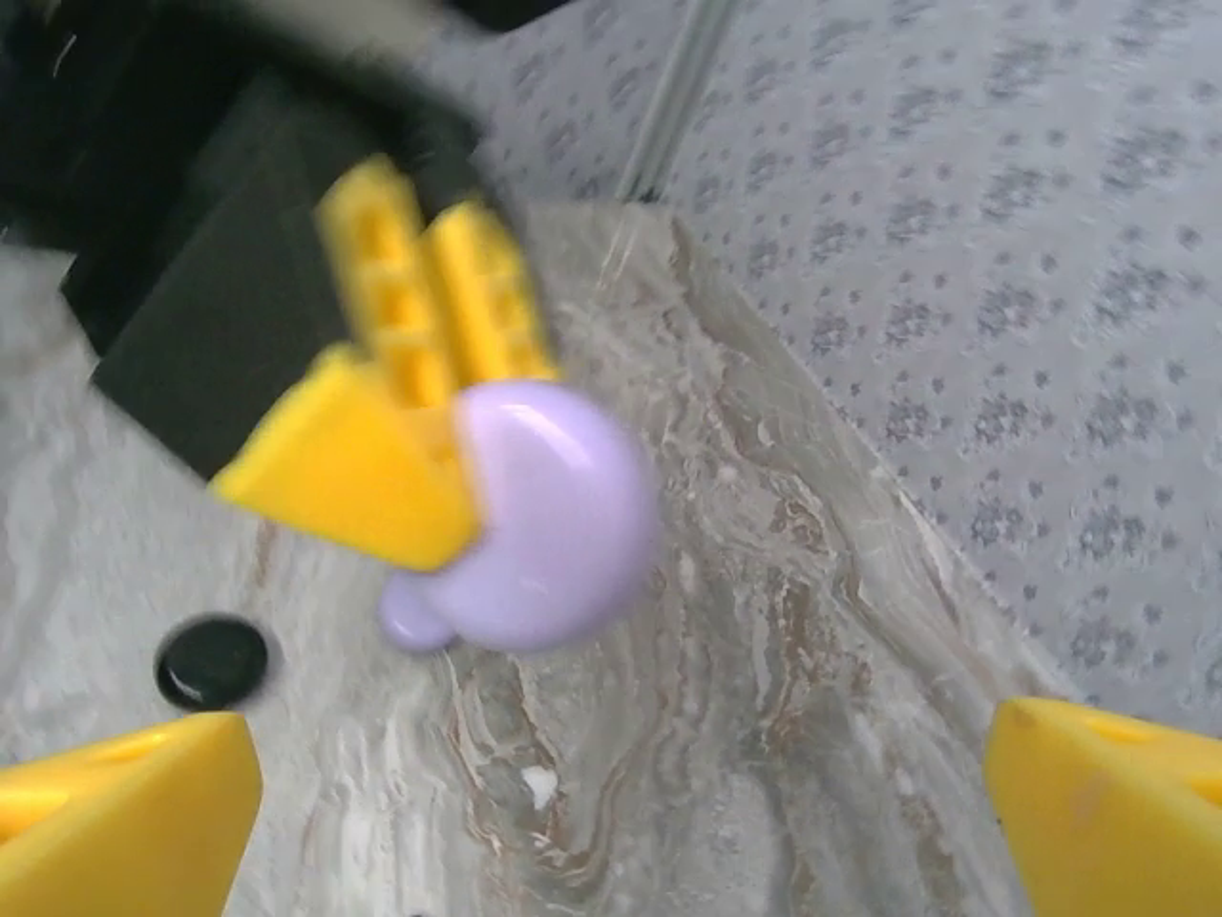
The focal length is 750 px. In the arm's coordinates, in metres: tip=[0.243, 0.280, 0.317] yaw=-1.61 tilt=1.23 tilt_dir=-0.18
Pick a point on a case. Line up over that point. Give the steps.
Case: pixel (564, 507)
Going straight down, the gripper lands: below the picture
Error right in the picture ≈ -0.007 m
Error up in the picture ≈ 0.041 m
Picture right, in the arm's axes = (cos(yaw), sin(yaw)) = (cos(-1.61), sin(-1.61)) = (-0.039, -0.999)
Picture up, in the arm's axes = (-sin(yaw), cos(yaw)) = (0.999, -0.039)
Move = error right × picture right + error up × picture up = -0.007 × (-0.039, -0.999) + 0.041 × (0.999, -0.039) = (0.041, 0.005) m
New position = tip + move = (0.243, 0.280) + (0.041, 0.005) = (0.284, 0.285) m
Distance to move = √(0.041² + 0.005²) = 0.041 m
Lined up before the move (within 0.02 m)? 0.041 ≥ 0.02, so no
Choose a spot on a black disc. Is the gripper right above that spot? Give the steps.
Black disc: pixel (210, 661)
Going straight down, the gripper lands: below the picture
Error right in the picture ≈ -0.097 m
Error up in the picture ≈ 0.138 m
Picture right, in the arm's axes = (cos(yaw), sin(yaw)) = (cos(-1.61), sin(-1.61)) = (-0.039, -0.999)
Picture up, in the arm's axes = (-sin(yaw), cos(yaw)) = (0.999, -0.039)
Move = error right × picture right + error up × picture up = -0.097 × (-0.039, -0.999) + 0.138 × (0.999, -0.039) = (0.142, 0.092) m
New position = tip + move = (0.243, 0.280) + (0.142, 0.092) = (0.385, 0.372) m
Distance to move = √(0.142² + 0.092²) = 0.169 m
Lined up (within 0.02 m)? 0.169 ≥ 0.02, so no
